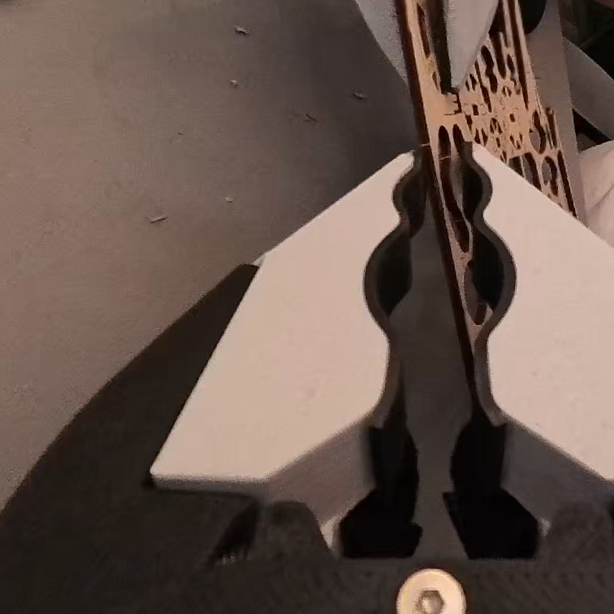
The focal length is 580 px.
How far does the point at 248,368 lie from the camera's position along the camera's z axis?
8.4 cm

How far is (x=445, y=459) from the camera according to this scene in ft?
0.685

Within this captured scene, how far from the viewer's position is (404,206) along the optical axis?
11.6 centimetres

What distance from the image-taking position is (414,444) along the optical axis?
0.204 m

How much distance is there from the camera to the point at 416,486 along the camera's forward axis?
20.1 centimetres

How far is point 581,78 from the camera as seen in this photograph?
502 millimetres

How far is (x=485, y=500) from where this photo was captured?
20.9cm

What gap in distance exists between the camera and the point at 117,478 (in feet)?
0.249

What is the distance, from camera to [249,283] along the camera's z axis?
9.8cm
